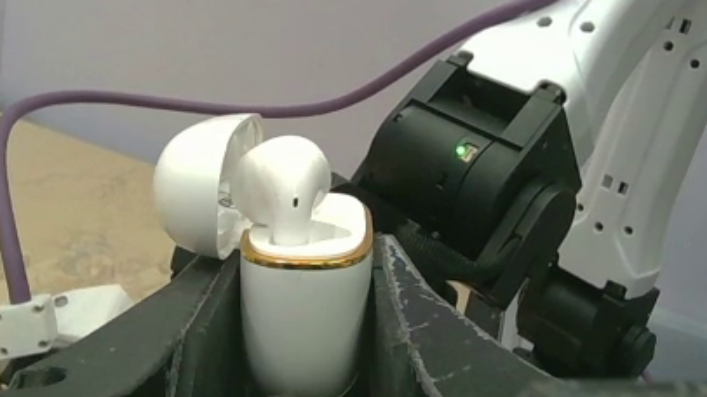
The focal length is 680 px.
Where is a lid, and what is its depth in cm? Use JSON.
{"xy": [202, 223], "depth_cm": 10.8}
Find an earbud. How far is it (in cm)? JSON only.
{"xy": [279, 181], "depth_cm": 11.1}
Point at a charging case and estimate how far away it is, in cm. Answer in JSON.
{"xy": [303, 293], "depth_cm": 10.6}
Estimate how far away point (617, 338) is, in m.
0.44
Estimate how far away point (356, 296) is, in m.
0.11
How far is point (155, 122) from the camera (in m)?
0.89
